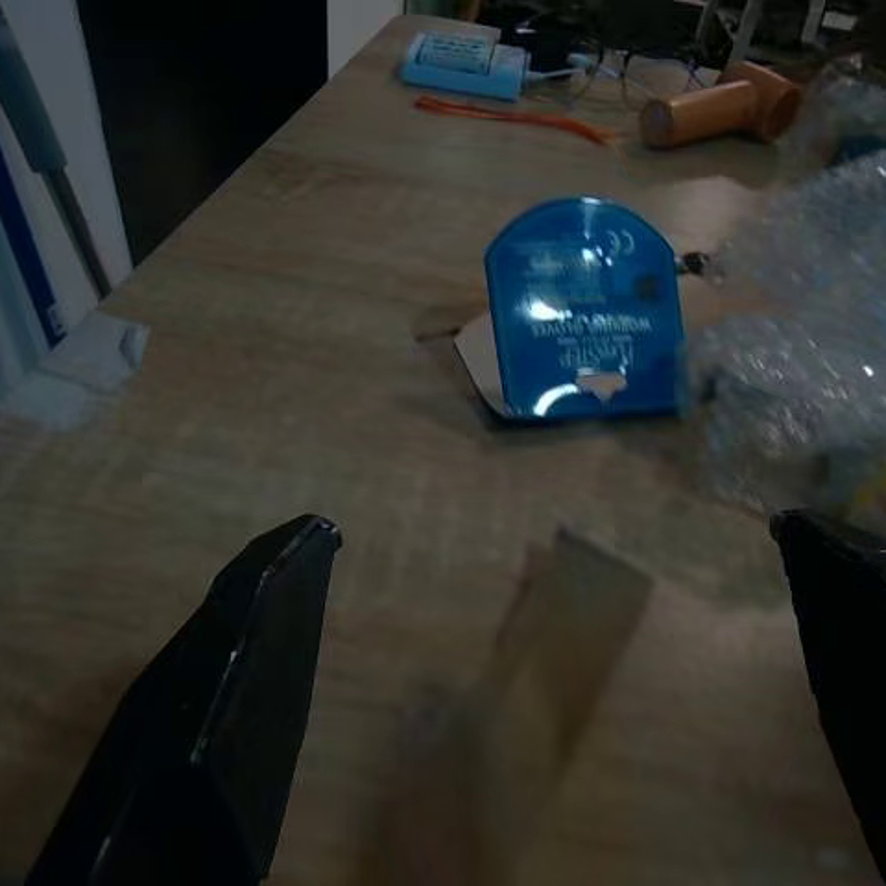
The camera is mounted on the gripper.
Operator: Does the blue round packet fit in 53 millimetres of space side to side?
Robot: No.
Operator: Depth of the small cardboard scrap from the viewer, in mm? Just the number.
Robot: 199
Operator: Tell me the distance between the blue round packet and the small cardboard scrap. Give it in mm. Just the number.
Robot: 109
Operator: Looking at this photo, what's the depth of the blue round packet, in mm? Just the number.
Robot: 263
